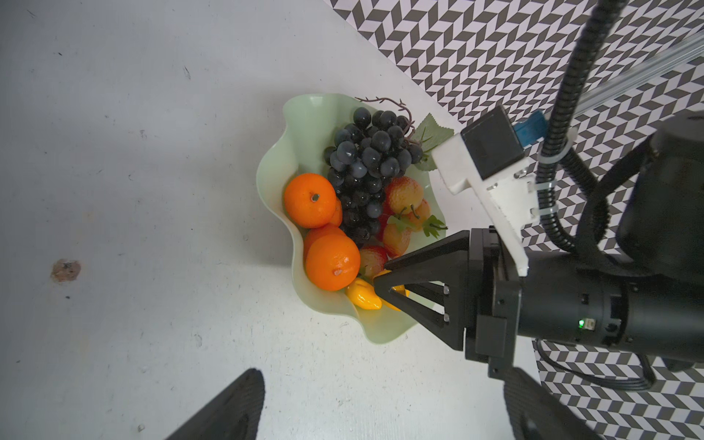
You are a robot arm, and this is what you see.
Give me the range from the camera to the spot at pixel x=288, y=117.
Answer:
Roughly 19.2 centimetres from the viewpoint.
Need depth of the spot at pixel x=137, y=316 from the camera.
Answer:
It's about 15.0 centimetres away.
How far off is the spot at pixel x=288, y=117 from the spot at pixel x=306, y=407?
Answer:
That's roughly 22.4 centimetres.
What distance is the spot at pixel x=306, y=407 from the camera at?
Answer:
Looks like 20.9 centimetres.
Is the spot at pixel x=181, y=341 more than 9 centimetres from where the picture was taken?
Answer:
Yes
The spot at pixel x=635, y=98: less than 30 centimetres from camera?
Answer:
No
